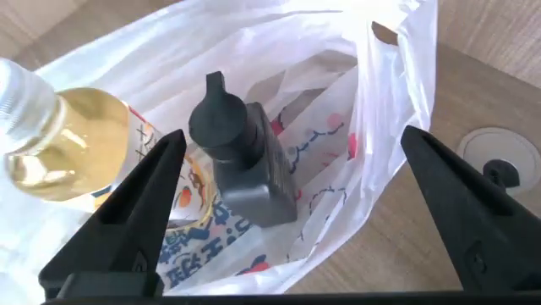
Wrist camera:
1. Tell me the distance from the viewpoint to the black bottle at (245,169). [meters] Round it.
0.15
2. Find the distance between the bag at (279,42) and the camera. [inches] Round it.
10
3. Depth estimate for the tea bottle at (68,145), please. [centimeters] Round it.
13
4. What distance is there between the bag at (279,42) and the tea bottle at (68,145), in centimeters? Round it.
18
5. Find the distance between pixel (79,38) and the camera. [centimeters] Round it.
43
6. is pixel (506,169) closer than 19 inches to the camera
yes
